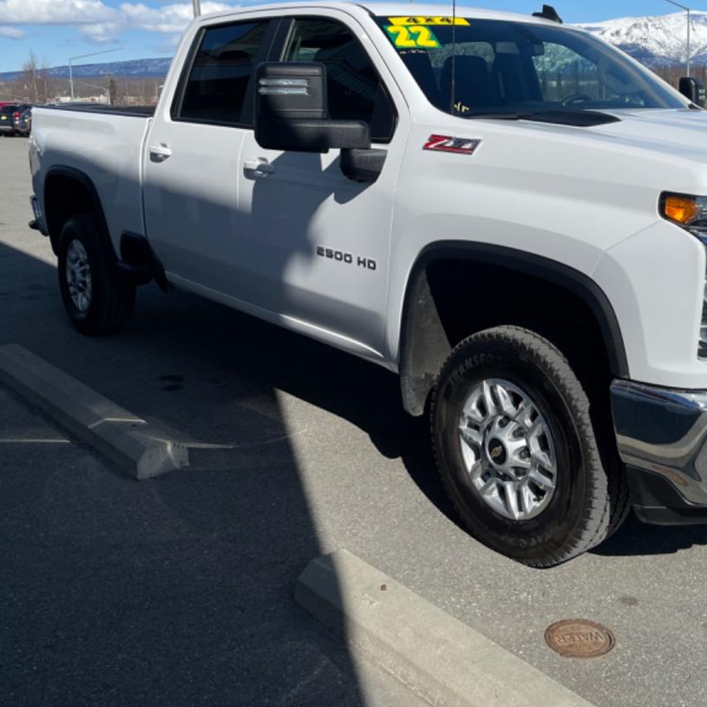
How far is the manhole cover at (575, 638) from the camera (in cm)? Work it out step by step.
Endpoints: (544, 638), (615, 638)
Actual size ~ 22.5 cm
Size in pixels = 615 - 544 = 71 px
Focal length ~ 1000 px
Depth = focal length * actual size / size in pixels = 1000 * 22.5 / 71 = 316.9 cm
